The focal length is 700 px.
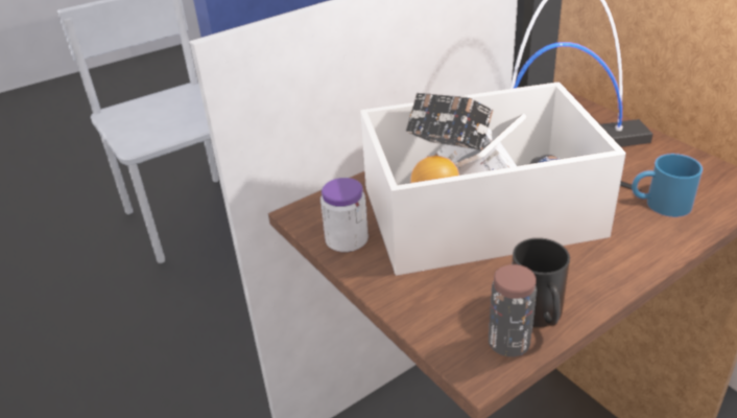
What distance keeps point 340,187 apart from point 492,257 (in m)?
0.28

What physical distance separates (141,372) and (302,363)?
2.163 feet

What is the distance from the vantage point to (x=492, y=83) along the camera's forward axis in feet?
5.82

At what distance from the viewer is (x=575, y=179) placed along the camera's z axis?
110.8cm

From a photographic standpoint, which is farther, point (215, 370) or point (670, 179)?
point (215, 370)

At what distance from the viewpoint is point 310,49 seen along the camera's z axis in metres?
1.40

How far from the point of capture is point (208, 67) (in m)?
1.29

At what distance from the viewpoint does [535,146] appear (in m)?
1.37

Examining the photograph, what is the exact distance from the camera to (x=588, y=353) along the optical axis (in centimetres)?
196.3

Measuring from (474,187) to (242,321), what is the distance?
1.47 m

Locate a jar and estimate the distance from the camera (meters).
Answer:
(343,214), 1.155 meters

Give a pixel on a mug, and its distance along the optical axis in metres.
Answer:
(546,283), 0.987 metres

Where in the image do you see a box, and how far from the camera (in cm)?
(449,120), 114.5 cm

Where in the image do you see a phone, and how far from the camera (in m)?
(495,139), 1.183 m

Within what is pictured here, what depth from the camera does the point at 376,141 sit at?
3.836 feet

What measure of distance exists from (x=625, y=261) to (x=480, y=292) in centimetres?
25.4

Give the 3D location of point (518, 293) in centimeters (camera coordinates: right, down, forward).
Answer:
(19.8, 11.1, 92.1)

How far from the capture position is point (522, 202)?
3.657 ft

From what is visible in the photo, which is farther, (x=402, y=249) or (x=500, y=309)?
(x=402, y=249)

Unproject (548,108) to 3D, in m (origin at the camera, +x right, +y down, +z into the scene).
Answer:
(0.343, -0.192, 1.322)
